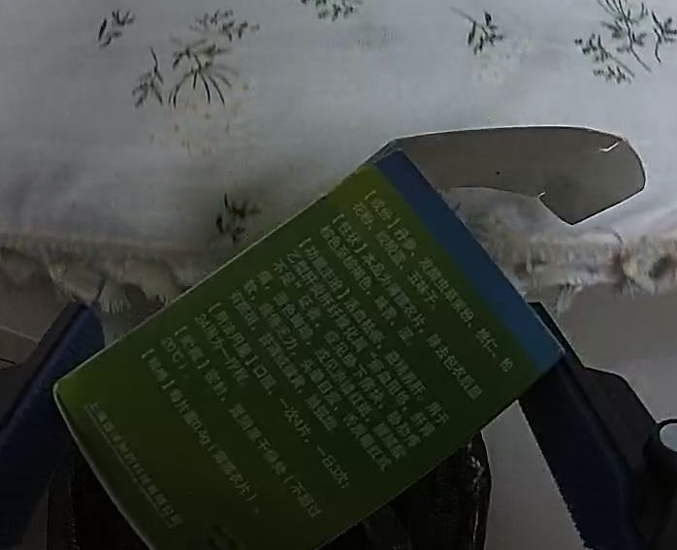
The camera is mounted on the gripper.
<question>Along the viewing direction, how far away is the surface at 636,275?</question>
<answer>8.2in</answer>
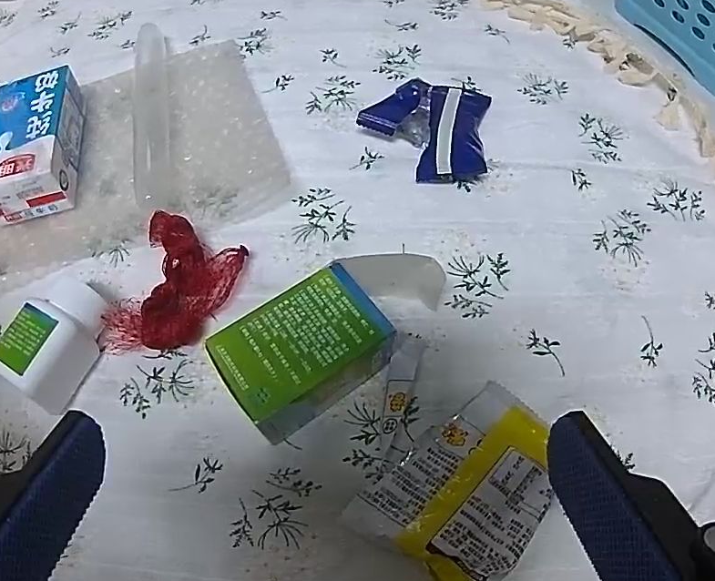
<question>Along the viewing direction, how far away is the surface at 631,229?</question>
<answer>12.9in</answer>
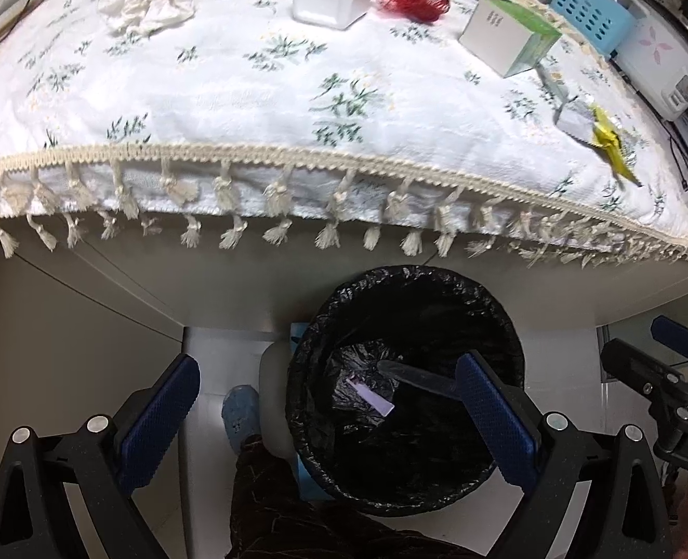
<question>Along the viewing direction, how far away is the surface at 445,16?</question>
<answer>8.1in</answer>
